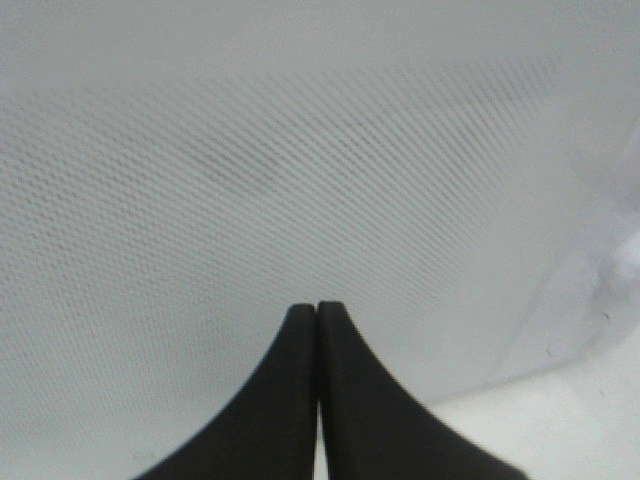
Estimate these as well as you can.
point x=537, y=55 z distance from camera - 28.8 cm
point x=303, y=55 distance from point x=554, y=19 - 14.8 cm
depth reading for point x=554, y=19 - 27.8 cm
point x=410, y=161 distance to camera - 29.9 cm
point x=437, y=55 camera distance - 26.4 cm
point x=319, y=170/point x=303, y=55 closer to camera - Point x=303, y=55
